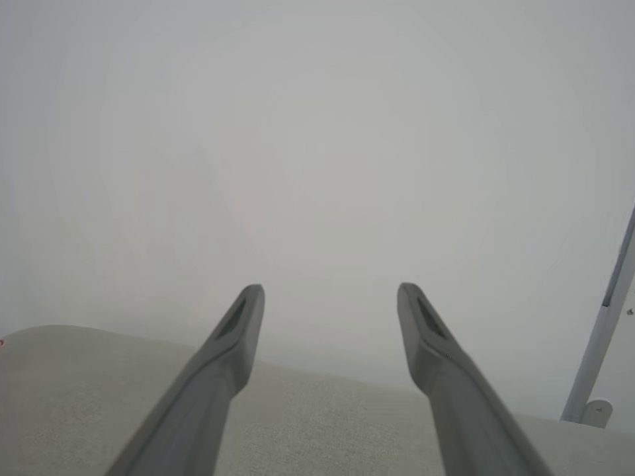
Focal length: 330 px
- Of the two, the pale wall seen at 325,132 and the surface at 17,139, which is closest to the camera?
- The pale wall seen at 325,132.
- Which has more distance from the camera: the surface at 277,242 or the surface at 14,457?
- The surface at 277,242.
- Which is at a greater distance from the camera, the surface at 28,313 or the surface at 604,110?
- The surface at 28,313.
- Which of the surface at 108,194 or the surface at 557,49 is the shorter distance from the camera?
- The surface at 557,49.
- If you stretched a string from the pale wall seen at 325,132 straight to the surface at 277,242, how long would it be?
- Approximately 205 mm.
